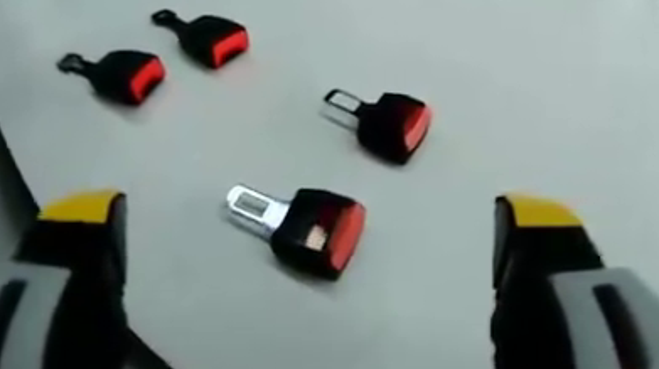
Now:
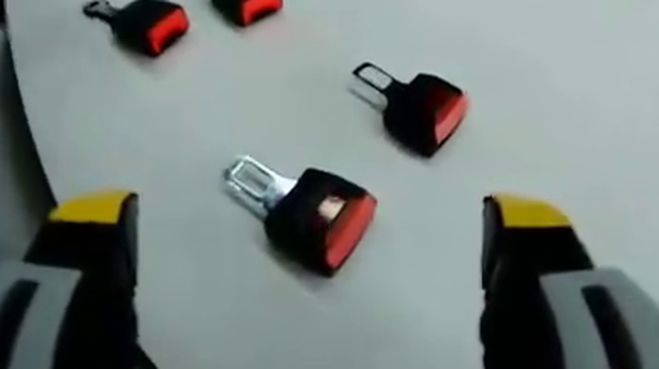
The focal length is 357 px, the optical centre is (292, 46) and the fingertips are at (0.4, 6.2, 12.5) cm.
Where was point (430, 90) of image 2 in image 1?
[396, 106]
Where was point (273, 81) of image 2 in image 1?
[251, 116]
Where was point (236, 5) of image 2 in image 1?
[207, 49]
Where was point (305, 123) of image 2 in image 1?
[285, 150]
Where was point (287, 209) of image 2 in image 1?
[288, 227]
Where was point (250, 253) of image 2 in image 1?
[258, 269]
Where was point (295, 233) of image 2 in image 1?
[299, 246]
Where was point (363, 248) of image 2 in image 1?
[359, 253]
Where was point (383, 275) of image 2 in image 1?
[379, 276]
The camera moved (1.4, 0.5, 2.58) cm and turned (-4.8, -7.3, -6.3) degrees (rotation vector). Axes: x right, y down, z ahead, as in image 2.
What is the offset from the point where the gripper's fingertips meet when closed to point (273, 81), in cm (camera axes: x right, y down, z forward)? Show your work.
In image 1: (251, 116)
Lens distortion: small
Without the rotation = (251, 116) rotated by (4.8, 7.3, 6.3) degrees = (291, 83)
Shift in x = 291 − 273 = 18 px
Pixels from centre = 291 − 292 = -1 px
Depth = (focal length × move right − pixels from centre × move ahead) ÷ shift = (357 × 1.4 − (-1) × 2.58) ÷ 18 = (499.8 − (-2.58)) ÷ 18 = 502.38 ÷ 18 = 27.9 cm
Right of the camera = (x − centre x) × depth ÷ focal length = (273 − 292) × 27.9 ÷ 357 = -1.5 cm
Down from the camera = (y − centre y) × depth ÷ focal length = (81 − 46) × 27.9 ÷ 357 = 2.7 cm
Offset = (right, down, depth) − fingertips = (-1.5, 2.7, 27.9) − (0.4, 6.2, 12.5) = (-1.9, -3.5, 15.4) cm
Would the fingertips close on that exact spot? no
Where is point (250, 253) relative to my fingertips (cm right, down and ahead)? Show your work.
In image 1: (258, 269)
Lens distortion: too large to triangulate
Depth ≈ 17.7 cm
Right of the camera ≈ -2.4 cm
Down from the camera ≈ 11.8 cm
Offset = (right, down, depth) − fingertips = (-2.4, 11.8, 17.7) − (0.4, 6.2, 12.5) = (-2.8, 5.6, 5.2) cm
Would the fingertips close on that exact spot? no
